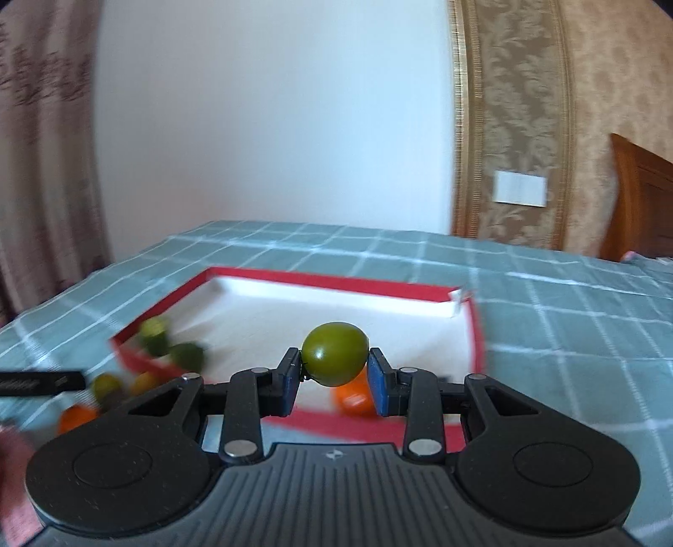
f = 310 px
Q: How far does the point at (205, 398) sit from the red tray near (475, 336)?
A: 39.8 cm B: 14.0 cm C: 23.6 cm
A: C
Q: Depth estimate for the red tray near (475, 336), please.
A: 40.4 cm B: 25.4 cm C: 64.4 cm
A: B
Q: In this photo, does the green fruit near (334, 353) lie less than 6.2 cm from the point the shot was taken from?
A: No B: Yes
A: A
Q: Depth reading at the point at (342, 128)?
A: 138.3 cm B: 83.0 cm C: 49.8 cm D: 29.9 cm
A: B
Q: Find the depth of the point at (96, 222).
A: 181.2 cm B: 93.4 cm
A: B
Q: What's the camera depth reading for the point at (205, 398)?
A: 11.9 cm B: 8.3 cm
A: B
